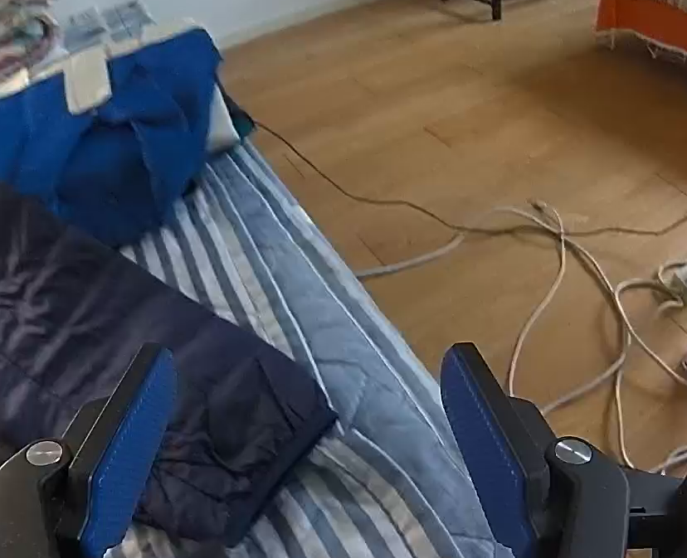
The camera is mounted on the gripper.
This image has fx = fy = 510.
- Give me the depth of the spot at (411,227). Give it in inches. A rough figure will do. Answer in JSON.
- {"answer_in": 35}
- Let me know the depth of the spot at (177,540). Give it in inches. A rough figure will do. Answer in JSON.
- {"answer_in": 11}
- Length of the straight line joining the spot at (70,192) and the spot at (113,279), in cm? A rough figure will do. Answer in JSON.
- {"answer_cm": 12}
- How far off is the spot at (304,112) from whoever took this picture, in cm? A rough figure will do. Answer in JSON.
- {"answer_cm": 124}
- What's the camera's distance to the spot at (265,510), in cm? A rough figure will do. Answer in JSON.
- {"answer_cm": 29}
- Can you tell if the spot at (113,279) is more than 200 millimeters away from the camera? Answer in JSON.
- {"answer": true}
